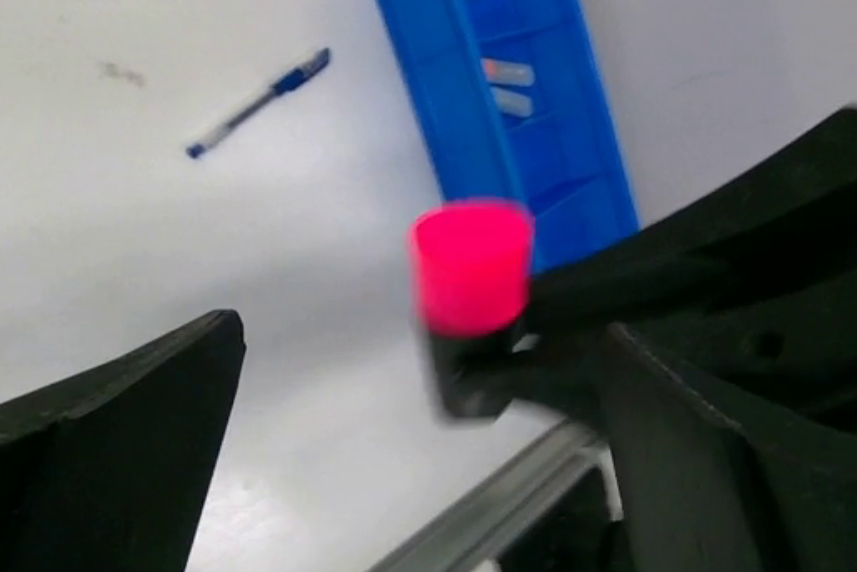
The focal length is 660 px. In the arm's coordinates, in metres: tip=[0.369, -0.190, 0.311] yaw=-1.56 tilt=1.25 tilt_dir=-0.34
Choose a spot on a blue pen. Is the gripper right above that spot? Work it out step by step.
Blue pen: pixel (299, 75)
Where the gripper would land: (40, 366)
Offset right in the picture ≈ 0.143 m
Offset up in the picture ≈ 0.219 m
Picture right, in the arm's axes = (cos(yaw), sin(yaw)) = (cos(-1.56), sin(-1.56)) = (0.011, -1.000)
Picture up, in the arm's axes = (-sin(yaw), cos(yaw)) = (1.000, 0.011)
Move = offset right × picture right + offset up × picture up = 0.143 × (0.011, -1.000) + 0.219 × (1.000, 0.011) = (0.221, -0.141) m
New position = tip + move = (0.369, -0.190) + (0.221, -0.141) = (0.590, -0.331) m
Distance to move = √(0.221² + (-0.141)²) = 0.262 m
Lined up (within 0.02 m)? 0.262 ≥ 0.02, so no
